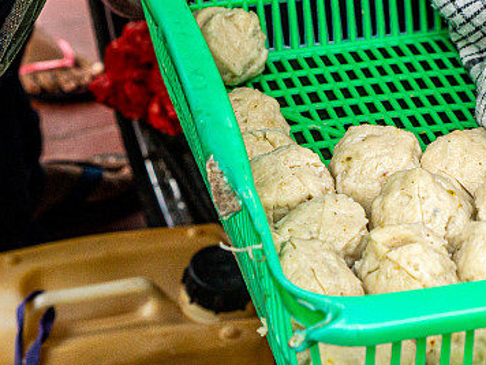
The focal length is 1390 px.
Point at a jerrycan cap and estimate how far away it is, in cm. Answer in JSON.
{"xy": [215, 280], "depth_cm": 105.6}
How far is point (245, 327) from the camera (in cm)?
105.1
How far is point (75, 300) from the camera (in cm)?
108.7
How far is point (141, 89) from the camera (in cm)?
121.9
